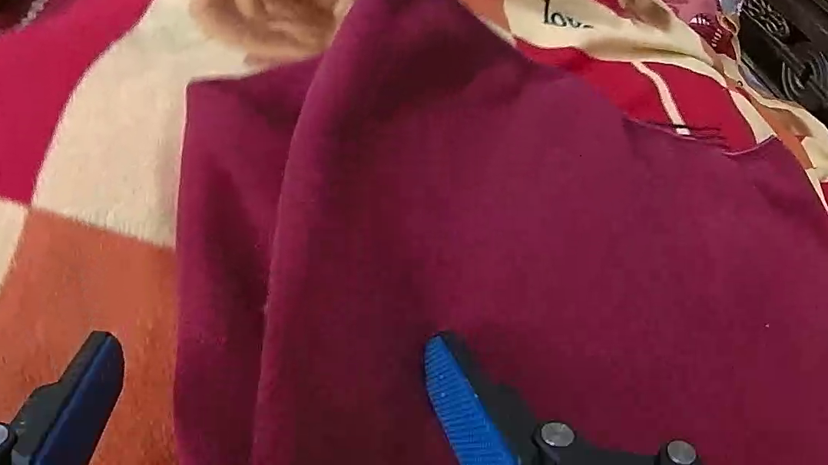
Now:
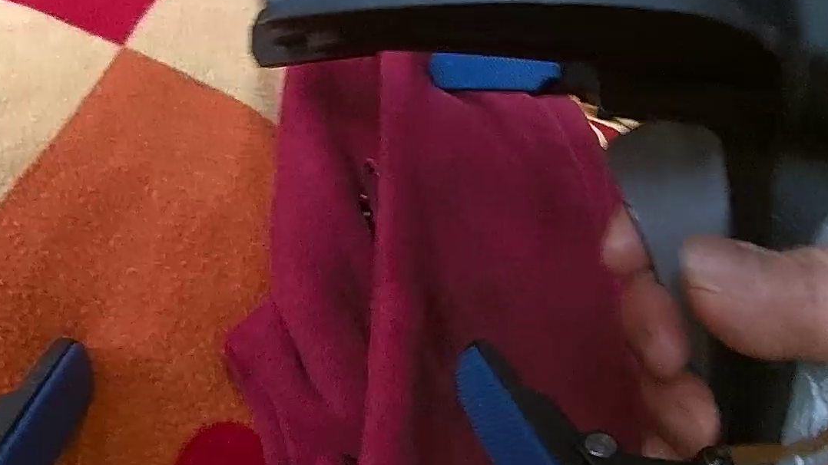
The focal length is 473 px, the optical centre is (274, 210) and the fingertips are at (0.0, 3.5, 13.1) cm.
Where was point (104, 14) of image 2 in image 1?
[13, 171]
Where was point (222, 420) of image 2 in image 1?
out of view
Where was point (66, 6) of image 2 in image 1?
out of view
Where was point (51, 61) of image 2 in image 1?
out of view
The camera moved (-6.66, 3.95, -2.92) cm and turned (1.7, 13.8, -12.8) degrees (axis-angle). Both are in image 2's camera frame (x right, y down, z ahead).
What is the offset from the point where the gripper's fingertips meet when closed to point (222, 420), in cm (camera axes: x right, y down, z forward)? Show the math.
Match in image 1: out of view, so can't triangulate
Depth by eye ≈ 11.6 cm
Right of the camera ≈ -1.4 cm
Down from the camera ≈ 5.5 cm
From the fingertips = (right, down, depth) - fingertips = (-1.4, 5.5, 11.6) - (0.0, 3.5, 13.1) = (-1.4, 2.0, -1.5) cm
Between the fingers? maybe
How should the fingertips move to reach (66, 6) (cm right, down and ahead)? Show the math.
Match in image 1: out of view, so can't triangulate
Depth by eye ≈ 16.3 cm
Right of the camera ≈ -8.3 cm
Down from the camera ≈ -8.2 cm
From the fingertips = (right, down, depth) - fingertips = (-8.3, -8.2, 16.3) - (0.0, 3.5, 13.1) = (-8.3, -11.7, 3.2) cm
Between the fingers? no
